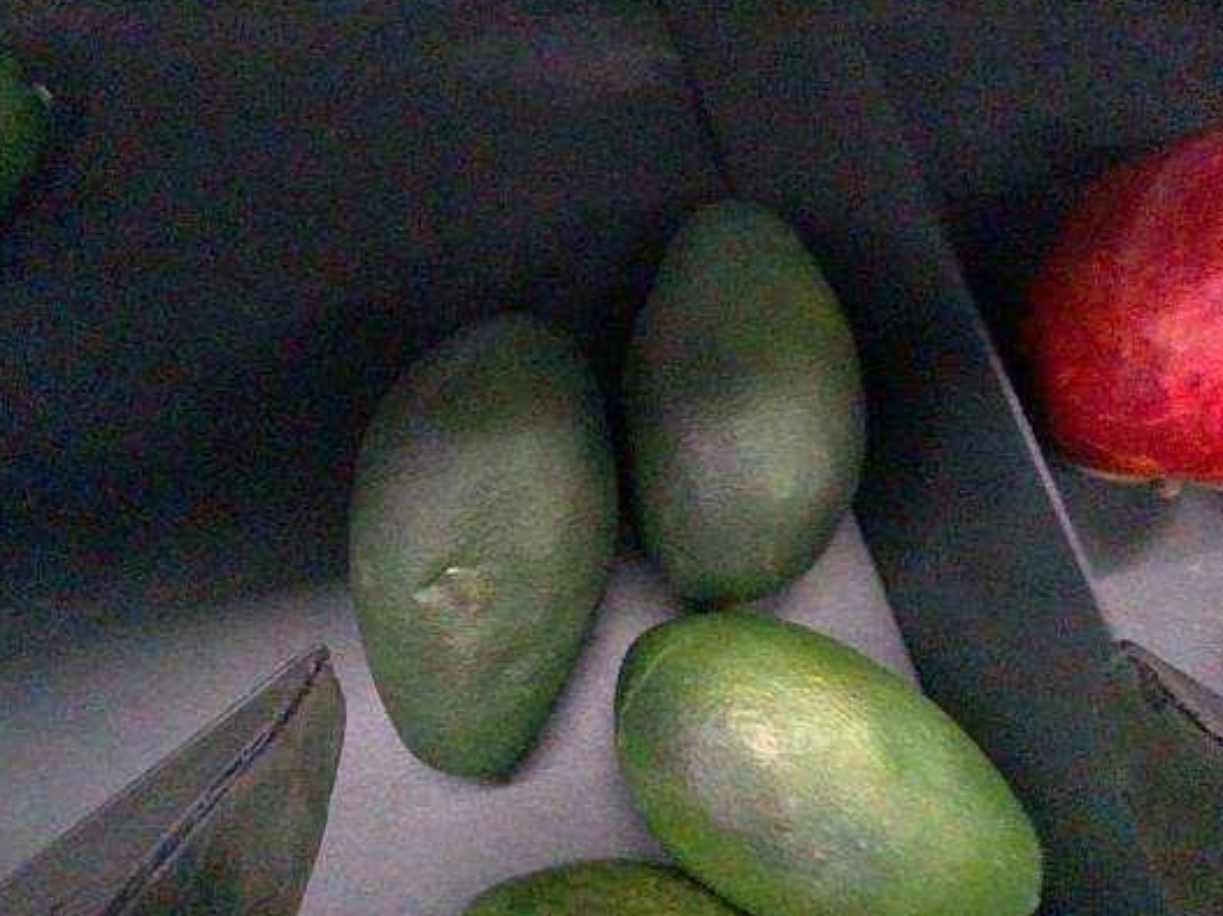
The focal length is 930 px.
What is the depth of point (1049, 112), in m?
0.28
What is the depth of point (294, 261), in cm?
25.6
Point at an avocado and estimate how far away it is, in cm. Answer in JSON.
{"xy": [482, 487], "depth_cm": 18.2}
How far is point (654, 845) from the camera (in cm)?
20.7
